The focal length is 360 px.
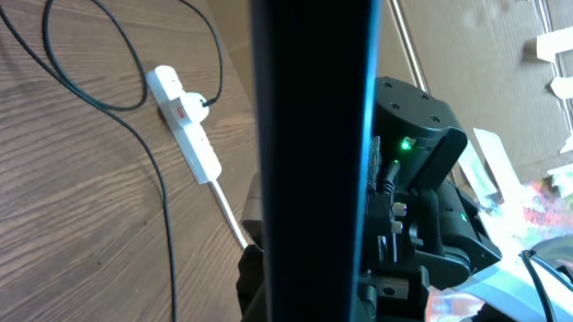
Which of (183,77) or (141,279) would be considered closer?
(141,279)

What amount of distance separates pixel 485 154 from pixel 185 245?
78.1 centimetres

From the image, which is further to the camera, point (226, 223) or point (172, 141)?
point (226, 223)

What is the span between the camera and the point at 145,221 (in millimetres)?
483

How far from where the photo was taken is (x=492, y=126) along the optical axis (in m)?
0.881

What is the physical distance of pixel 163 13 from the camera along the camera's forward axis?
707 millimetres

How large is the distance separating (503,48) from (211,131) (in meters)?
0.718

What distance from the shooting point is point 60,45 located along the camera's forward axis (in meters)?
0.452

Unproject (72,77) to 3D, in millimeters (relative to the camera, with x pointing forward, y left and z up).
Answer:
(453, 261, 103)

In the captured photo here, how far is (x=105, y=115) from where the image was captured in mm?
483

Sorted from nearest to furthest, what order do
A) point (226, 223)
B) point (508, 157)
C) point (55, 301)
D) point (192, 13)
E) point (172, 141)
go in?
point (55, 301) → point (172, 141) → point (226, 223) → point (192, 13) → point (508, 157)

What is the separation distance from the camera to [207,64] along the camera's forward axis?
2.662 feet

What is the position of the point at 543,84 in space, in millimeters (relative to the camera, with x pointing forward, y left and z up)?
(827, -637, 188)

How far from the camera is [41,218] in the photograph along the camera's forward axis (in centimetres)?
36.2

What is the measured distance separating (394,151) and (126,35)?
52.0cm

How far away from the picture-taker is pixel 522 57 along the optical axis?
2.693ft

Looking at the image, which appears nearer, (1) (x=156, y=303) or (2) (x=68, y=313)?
(2) (x=68, y=313)

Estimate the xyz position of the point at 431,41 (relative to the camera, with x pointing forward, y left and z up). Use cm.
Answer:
(85.5, -36.0, 29.8)

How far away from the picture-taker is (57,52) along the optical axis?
445 millimetres

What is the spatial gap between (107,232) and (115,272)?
46 millimetres

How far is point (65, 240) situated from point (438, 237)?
1.172 ft

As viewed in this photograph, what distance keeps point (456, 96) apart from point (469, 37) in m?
0.146

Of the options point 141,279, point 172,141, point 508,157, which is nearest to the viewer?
point 141,279
